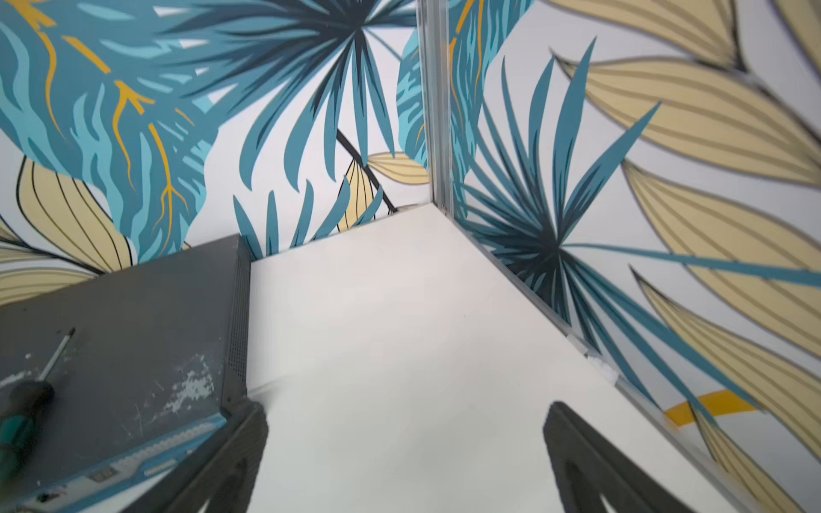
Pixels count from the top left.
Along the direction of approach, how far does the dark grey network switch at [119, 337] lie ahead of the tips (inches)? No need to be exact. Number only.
7
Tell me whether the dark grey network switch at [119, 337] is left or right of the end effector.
left
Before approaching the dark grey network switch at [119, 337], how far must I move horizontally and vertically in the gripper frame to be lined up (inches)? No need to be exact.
13 left / 5 down
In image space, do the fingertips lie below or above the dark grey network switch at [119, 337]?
below
